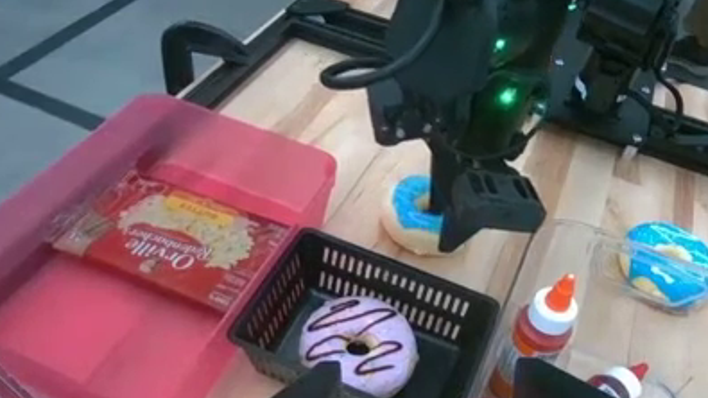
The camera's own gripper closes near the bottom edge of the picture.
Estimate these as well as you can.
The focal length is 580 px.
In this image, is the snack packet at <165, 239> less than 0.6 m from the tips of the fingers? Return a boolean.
true
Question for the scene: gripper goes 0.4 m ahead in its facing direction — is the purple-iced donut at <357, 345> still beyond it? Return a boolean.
false
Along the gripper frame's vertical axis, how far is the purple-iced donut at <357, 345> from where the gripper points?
down 0.127 m
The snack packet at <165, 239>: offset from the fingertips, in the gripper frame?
left 0.184 m, down 0.070 m, forward 0.350 m
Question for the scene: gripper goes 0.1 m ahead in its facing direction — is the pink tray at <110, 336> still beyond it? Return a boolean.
true
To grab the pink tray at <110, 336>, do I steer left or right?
left
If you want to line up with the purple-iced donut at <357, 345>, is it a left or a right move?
left
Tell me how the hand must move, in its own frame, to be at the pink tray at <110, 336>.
left 0.208 m, down 0.123 m, forward 0.283 m
